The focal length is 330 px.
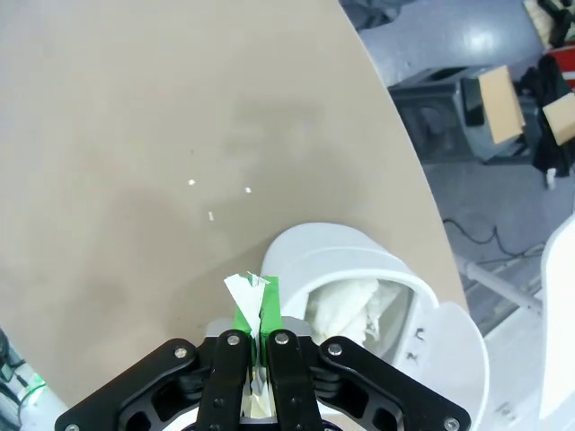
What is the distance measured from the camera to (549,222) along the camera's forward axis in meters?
1.487

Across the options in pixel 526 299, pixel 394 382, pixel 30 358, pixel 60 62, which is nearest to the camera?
pixel 394 382

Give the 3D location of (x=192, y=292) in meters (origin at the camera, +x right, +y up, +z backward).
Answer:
(-0.104, -0.076, -0.340)

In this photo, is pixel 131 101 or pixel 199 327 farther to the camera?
pixel 199 327

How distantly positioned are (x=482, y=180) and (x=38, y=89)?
161.5cm

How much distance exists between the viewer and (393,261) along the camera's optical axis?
237 millimetres

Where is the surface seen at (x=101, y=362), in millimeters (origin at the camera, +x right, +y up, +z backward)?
(-242, -181, -348)

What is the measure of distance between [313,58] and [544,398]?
2.808ft

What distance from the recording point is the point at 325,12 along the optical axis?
0.287m

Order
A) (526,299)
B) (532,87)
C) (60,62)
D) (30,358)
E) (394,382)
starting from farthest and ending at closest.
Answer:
(532,87), (526,299), (30,358), (60,62), (394,382)

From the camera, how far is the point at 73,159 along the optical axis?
0.289 m

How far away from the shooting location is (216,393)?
7.8cm

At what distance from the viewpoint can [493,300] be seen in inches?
60.95

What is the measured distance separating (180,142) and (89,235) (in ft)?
0.474

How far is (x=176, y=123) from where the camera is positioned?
0.973 ft

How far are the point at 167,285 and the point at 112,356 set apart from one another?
5.35 inches

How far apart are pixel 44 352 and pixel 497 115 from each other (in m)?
1.212

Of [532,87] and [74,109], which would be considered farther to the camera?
[532,87]

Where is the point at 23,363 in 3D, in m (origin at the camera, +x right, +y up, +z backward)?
(-0.392, -0.209, -0.335)

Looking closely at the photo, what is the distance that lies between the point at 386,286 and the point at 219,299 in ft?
0.623

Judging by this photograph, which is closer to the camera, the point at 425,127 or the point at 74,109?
the point at 74,109

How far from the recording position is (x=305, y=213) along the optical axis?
33.5 cm

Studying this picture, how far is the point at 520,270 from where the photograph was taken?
154.1 cm
